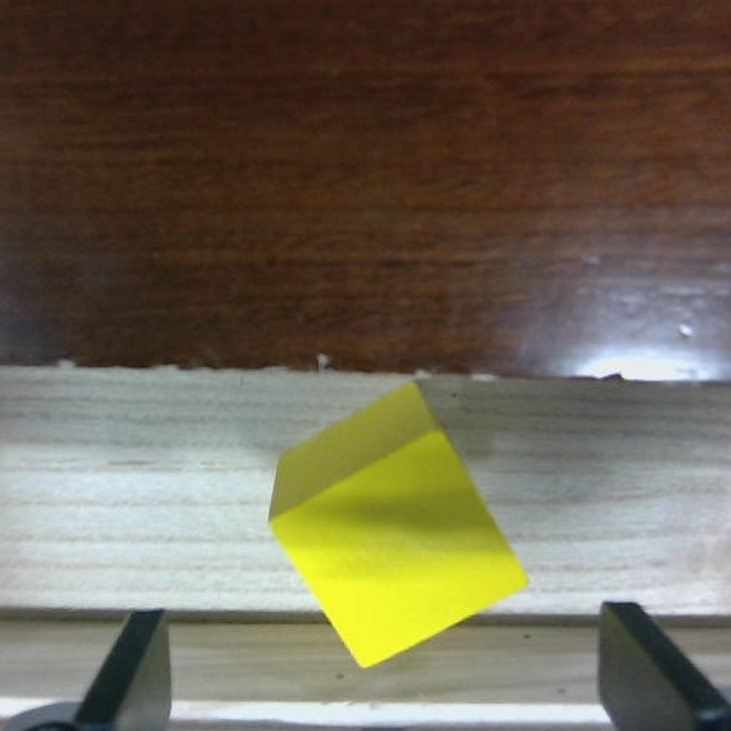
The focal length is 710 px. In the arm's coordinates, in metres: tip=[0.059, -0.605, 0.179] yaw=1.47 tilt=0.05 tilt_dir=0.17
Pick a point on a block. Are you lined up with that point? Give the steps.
Block: at (396, 541)
Spot straight below the gripper: (372, 581)
Offset right in the image ≈ 0.006 m
Offset up in the image ≈ 0.011 m
Image right, in the arm's axes = (cos(yaw), sin(yaw)) = (cos(1.47), sin(1.47)) = (0.101, 0.995)
Image up, in the arm's axes = (-sin(yaw), cos(yaw)) = (-0.995, 0.101)
Move = offset right × image right + offset up × image up = 0.006 × (0.101, 0.995) + 0.011 × (-0.995, 0.101) = (-0.010, 0.007) m
Target = tip + move = (0.059, -0.605) + (-0.010, 0.007) = (0.049, -0.598) m
Length of the move = √((-0.010)² + 0.007²) = 0.012 m
Lined up (within 0.02 m)? 0.012 < 0.02, so yes
